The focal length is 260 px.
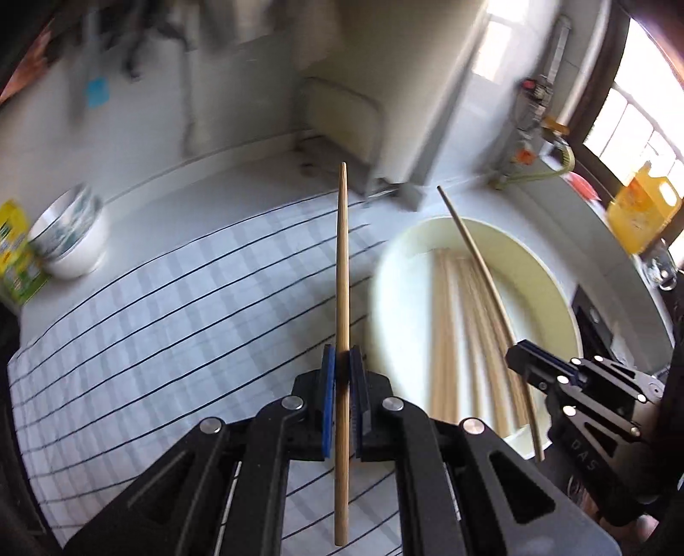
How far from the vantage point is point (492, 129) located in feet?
1.23

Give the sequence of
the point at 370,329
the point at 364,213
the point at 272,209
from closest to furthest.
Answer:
the point at 370,329 → the point at 272,209 → the point at 364,213

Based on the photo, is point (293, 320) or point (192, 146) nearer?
point (293, 320)

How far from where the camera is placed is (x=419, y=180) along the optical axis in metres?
0.40

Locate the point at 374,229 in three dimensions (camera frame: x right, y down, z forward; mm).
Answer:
(49, -86, 379)

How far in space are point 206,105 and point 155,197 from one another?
0.600 ft

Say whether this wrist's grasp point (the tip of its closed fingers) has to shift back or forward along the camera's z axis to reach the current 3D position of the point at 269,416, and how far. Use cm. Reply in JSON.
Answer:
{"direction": "back", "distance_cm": 5.9}

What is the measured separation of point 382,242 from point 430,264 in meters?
0.08

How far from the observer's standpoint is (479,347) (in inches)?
10.57

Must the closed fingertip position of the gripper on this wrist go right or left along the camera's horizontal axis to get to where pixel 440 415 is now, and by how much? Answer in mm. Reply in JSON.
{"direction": "right", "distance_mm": 98}

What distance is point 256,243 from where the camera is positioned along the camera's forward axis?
321 mm

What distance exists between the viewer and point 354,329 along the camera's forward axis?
0.29 m

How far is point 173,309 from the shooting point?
0.869ft

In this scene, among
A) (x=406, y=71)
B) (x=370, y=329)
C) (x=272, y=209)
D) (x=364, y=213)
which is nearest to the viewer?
(x=370, y=329)

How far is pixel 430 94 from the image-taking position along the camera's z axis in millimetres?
237

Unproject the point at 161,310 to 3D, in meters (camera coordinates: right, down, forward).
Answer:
(-0.215, 0.028, 0.260)

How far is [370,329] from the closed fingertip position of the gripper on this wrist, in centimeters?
8.5

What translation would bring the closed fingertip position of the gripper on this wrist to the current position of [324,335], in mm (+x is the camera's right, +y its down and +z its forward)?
(-18, 17, 150)

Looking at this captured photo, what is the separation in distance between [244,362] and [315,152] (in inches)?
15.37

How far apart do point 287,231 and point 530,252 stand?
13.36 inches

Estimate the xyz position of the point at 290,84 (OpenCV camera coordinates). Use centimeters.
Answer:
(-9.0, -36.3, 35.9)

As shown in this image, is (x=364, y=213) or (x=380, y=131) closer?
(x=380, y=131)

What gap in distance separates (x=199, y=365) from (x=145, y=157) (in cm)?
34.5

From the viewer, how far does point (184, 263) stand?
0.935 ft

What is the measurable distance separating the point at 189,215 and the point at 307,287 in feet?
0.76

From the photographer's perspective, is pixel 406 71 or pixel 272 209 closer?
pixel 406 71

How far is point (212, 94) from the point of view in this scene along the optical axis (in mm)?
294
